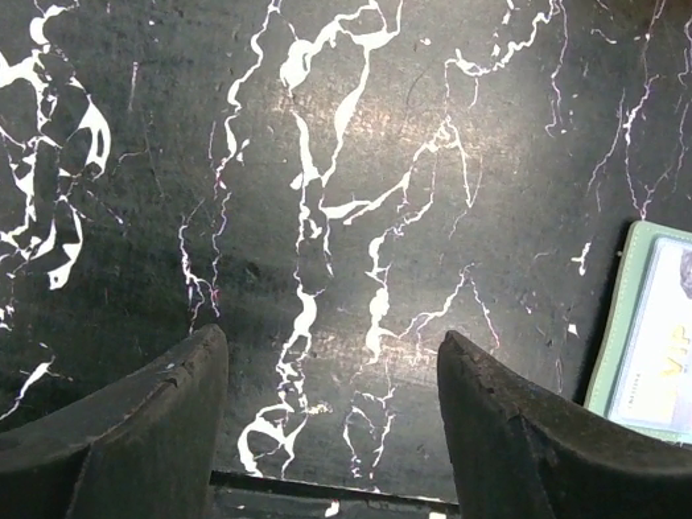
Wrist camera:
range to pixel (600, 252) ... 27.6 cm
3D dist pixel (453, 502) to pixel (657, 465) ... 23.6 cm
pixel (453, 502) distance to camera ... 27.9 cm
pixel (657, 465) depth (from camera) ... 6.5 cm
distance camera to pixel (672, 328) ... 27.9 cm
